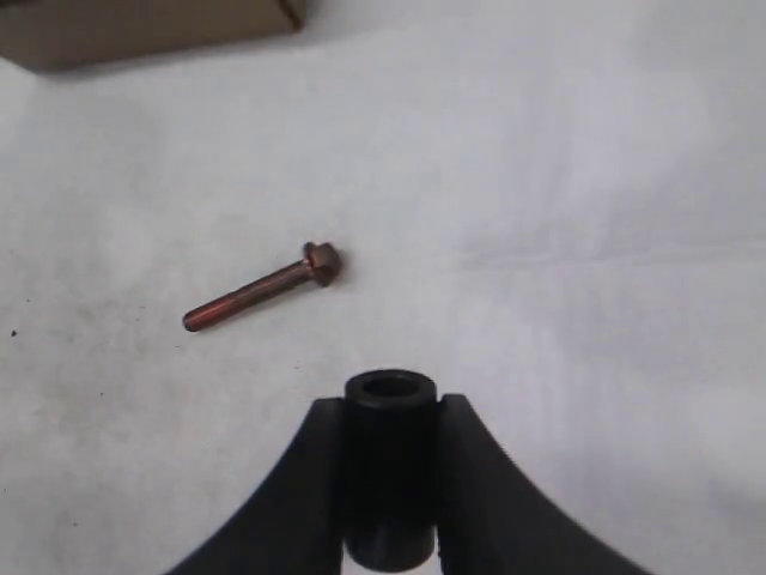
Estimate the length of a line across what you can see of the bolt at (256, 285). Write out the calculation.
Physical size ≈ 6.5 cm
Opposite edges: (203, 304), (340, 256)
Size in the image = √((340 - 203)² + (304 - 256)²) = 145 px
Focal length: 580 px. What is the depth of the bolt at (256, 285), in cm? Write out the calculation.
Distance = focal length · physical size / size in the image = 580 · 6.5 / 145 = 26.0 cm
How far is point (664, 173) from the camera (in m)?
0.228
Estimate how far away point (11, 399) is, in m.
0.280
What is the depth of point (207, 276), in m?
0.267
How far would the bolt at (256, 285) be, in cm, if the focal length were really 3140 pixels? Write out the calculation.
Distance = focal length · physical size / size in the image = 3140 · 6.5 / 145 = 140.8 cm
